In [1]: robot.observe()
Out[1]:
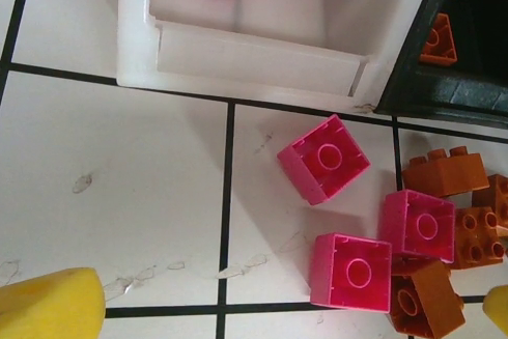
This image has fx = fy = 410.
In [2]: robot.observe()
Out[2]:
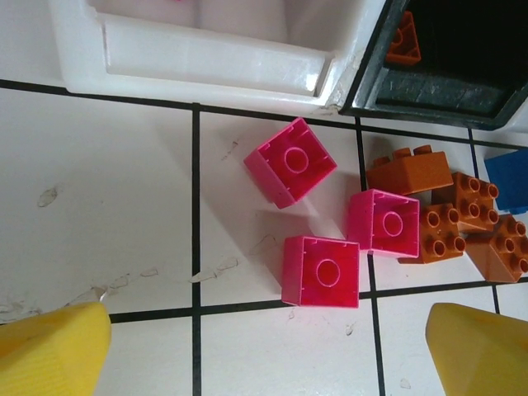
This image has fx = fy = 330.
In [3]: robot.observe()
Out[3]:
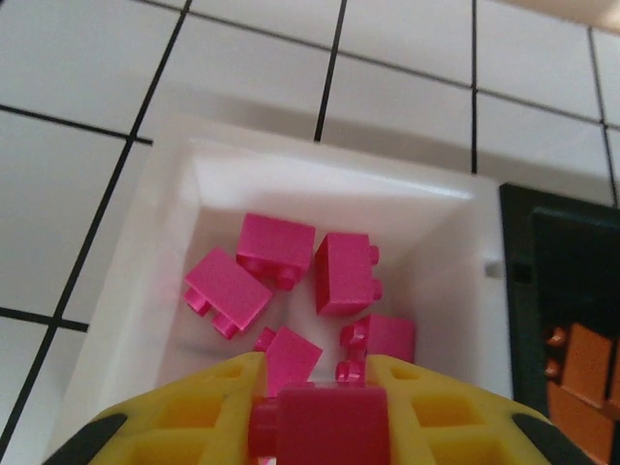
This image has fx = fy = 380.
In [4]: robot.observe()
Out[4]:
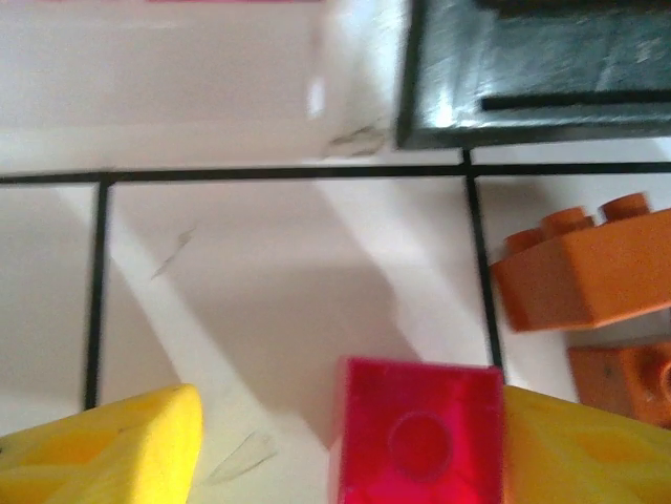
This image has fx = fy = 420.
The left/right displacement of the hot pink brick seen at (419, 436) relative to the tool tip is 0.016 meters to the right.
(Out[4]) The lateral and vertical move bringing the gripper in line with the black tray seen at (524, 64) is 0.036 meters to the right and 0.070 meters up.
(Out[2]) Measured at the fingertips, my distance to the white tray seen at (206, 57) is 0.101 meters.
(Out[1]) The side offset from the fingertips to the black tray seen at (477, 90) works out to 0.095 meters to the right.
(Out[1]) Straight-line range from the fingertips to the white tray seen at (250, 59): 0.109 meters.
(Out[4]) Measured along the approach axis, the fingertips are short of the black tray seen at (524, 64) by 0.021 meters.
